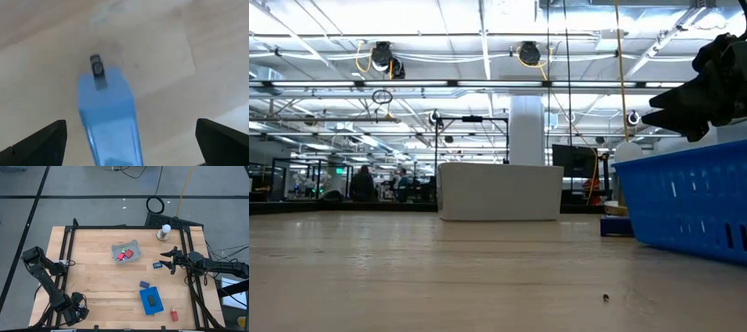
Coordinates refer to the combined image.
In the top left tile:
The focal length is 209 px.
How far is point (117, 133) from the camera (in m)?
0.114
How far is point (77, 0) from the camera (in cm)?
12.5
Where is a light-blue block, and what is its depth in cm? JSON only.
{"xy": [110, 133], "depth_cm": 11.3}
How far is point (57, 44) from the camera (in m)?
0.134
